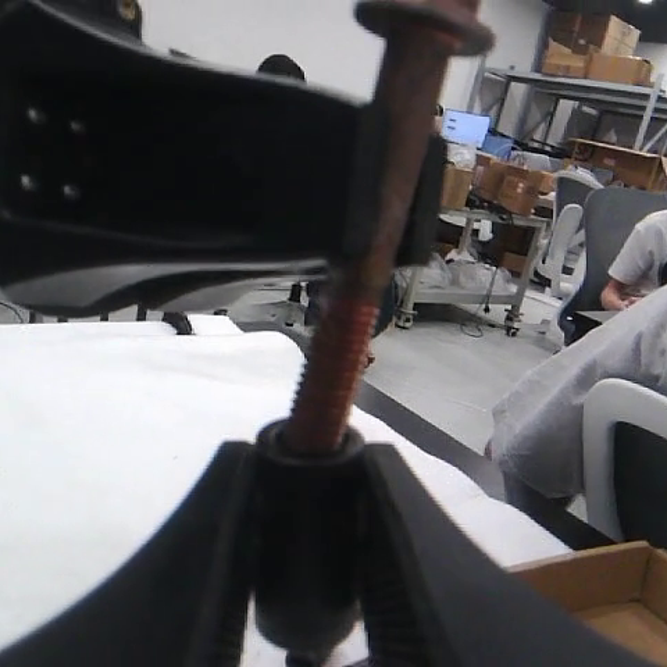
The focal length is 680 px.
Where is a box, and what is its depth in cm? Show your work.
Location: (606, 68)
Edge pixels: (589, 65), (652, 73)
Size in the image = √((652 − 589)² + (73 − 65)²) = 64 px
True size ≈ 49.7 cm
Distance from the camera = focal length × true size ÷ size in the image = 680 × 49.7 ÷ 64 = 528.1 cm
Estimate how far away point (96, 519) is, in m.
0.430
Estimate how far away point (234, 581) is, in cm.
8.8
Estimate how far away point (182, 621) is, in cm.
6.6
